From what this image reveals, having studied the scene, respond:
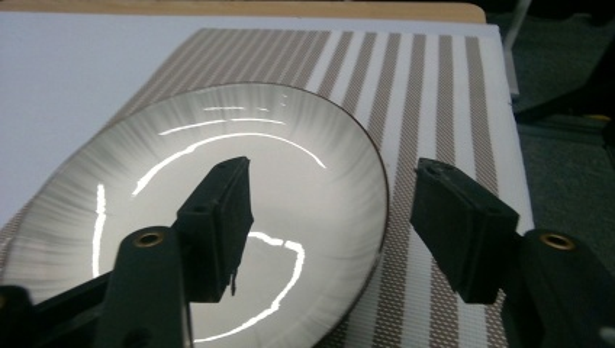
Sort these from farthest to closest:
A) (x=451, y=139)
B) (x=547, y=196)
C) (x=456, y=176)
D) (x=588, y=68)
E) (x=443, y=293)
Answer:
(x=588, y=68) > (x=547, y=196) > (x=451, y=139) > (x=443, y=293) > (x=456, y=176)

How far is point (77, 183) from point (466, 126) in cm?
24.1

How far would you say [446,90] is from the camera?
23.4 cm

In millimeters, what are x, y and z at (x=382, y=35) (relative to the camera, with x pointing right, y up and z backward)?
(71, 130, -296)

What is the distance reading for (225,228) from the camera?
0.079 m

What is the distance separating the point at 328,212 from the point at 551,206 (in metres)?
1.020

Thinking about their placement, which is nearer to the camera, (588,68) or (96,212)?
(96,212)

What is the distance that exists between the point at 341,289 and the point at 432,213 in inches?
2.96

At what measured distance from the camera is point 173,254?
2.58 inches

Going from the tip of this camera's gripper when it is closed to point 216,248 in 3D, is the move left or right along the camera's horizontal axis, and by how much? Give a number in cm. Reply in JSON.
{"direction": "left", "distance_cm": 3.1}

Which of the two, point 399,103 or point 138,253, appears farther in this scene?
point 399,103

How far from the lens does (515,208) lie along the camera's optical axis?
0.546ft

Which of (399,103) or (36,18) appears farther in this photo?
(36,18)

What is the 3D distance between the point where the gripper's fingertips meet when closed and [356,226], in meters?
0.060

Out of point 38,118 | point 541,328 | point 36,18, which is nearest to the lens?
point 541,328

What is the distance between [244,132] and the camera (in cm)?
21.5

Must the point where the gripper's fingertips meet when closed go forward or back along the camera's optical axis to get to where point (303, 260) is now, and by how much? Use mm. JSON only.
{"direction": "forward", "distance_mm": 47}

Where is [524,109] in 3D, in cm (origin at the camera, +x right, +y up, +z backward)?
(80.4, 23.8, -115.8)

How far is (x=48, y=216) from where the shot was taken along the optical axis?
0.541ft

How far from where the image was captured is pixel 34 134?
0.254 meters

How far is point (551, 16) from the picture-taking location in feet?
4.473

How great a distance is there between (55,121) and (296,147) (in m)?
0.214

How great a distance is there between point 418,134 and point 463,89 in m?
0.063

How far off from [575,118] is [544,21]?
2.466 ft

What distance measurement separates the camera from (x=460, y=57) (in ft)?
0.857

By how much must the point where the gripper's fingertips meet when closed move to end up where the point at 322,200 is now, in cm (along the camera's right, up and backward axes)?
(0.0, -0.9, -6.9)

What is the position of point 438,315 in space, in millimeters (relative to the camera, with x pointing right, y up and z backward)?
(57, -62, -136)
